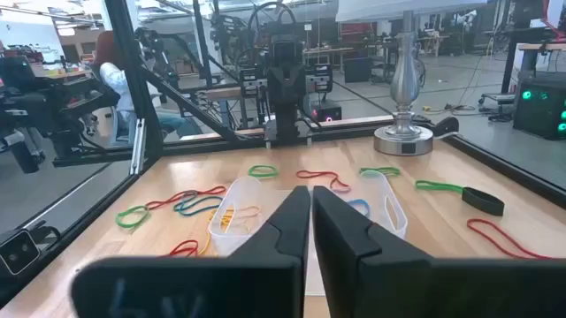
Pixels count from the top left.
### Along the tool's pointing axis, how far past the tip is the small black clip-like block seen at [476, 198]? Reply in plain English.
Looking down the gripper's axis, the fingertips are behind the small black clip-like block seen at [476, 198] by 26.7 cm.

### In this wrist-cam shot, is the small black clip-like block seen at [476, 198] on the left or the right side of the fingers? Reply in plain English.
From the hand's current position, the small black clip-like block seen at [476, 198] is to the right.

